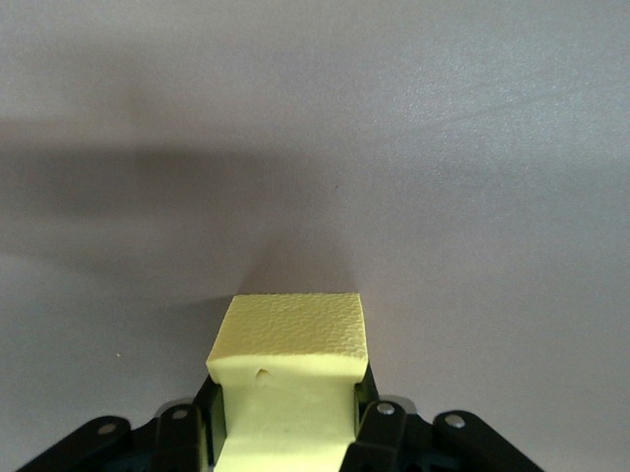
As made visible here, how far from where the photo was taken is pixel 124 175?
0.567 ft

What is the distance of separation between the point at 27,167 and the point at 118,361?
10.3cm

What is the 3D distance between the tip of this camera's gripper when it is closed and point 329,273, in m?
0.049

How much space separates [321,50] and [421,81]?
4.5cm

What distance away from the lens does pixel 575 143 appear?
0.550ft

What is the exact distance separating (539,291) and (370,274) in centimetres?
8.4

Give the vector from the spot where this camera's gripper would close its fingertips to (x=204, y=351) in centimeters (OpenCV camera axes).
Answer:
(-4.6, -0.2, 2.7)

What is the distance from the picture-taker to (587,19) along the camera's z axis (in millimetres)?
156

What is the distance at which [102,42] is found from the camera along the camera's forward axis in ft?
0.524

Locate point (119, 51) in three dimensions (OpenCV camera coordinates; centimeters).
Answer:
(-8.4, -7.9, 16.1)

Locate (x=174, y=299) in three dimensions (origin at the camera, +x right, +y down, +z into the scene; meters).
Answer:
(-0.069, 0.030, 0.184)

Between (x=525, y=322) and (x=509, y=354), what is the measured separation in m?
0.019

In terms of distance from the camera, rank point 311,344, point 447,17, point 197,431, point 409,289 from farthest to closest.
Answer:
point 409,289
point 447,17
point 311,344
point 197,431

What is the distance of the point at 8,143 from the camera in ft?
0.559

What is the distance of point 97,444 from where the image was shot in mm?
98

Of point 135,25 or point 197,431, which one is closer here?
point 197,431

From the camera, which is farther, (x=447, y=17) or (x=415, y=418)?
(x=447, y=17)

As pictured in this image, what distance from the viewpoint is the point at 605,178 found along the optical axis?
0.171 meters

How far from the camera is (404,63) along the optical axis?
0.527 feet

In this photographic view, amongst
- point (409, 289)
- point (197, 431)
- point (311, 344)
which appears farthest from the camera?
point (409, 289)

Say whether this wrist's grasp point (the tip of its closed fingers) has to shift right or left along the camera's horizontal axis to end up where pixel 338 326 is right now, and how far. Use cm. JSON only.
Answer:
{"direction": "right", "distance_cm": 1.9}

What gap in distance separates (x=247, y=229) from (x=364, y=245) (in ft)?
0.179

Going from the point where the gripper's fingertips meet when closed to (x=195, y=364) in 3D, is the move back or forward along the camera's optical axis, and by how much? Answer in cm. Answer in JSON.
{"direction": "forward", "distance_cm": 2.9}

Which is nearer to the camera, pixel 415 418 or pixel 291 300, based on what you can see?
pixel 415 418

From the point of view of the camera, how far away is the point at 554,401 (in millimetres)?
199

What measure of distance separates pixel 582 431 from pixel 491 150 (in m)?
0.161

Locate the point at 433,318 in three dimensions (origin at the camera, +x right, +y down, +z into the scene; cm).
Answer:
(5.7, 4.0, 18.8)
